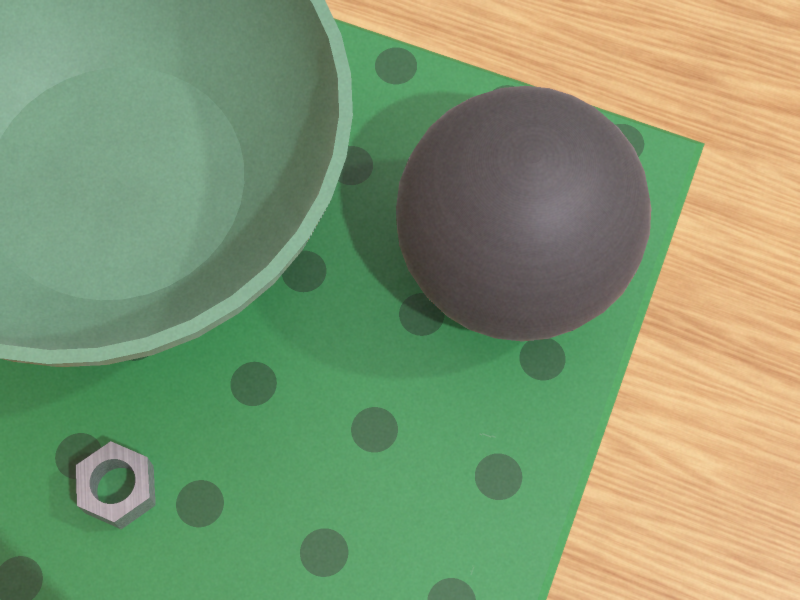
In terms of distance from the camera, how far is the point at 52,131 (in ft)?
1.112

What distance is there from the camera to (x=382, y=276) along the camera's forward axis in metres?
0.329

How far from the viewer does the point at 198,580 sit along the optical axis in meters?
0.304

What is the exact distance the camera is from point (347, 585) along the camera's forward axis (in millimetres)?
303

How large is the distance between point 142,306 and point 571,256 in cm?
10.4

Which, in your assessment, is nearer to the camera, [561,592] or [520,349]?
[520,349]

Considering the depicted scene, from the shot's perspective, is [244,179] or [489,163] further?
[244,179]

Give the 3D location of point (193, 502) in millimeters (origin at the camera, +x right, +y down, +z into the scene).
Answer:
(-47, 46, 310)

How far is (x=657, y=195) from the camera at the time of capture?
1.106 feet

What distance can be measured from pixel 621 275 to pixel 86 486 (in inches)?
4.99

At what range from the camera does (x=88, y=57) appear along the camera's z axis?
0.343 m

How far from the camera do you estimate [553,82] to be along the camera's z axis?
3.709 feet

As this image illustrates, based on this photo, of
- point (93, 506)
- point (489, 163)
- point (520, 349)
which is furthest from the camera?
point (520, 349)

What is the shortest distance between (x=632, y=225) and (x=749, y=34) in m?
0.919

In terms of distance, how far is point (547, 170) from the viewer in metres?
0.277

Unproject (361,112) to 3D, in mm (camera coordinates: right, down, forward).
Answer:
(-10, -48, 345)

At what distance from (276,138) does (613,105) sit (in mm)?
829
